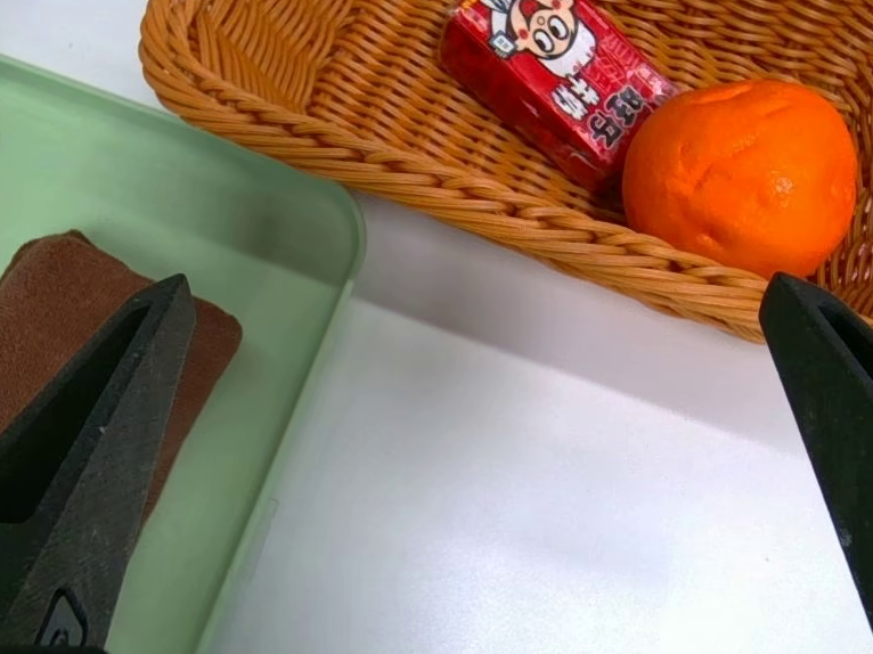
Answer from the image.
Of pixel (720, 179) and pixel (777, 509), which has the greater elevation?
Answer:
Pixel (720, 179)
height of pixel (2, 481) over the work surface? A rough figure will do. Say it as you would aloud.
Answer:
Eight inches
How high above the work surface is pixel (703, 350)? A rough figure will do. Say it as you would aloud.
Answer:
Zero inches
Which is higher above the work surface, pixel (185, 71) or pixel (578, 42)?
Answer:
Pixel (185, 71)
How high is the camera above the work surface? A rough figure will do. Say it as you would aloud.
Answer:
Eleven inches
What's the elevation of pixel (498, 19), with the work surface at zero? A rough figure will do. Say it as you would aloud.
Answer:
Two inches
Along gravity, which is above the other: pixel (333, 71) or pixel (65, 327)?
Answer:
Pixel (65, 327)
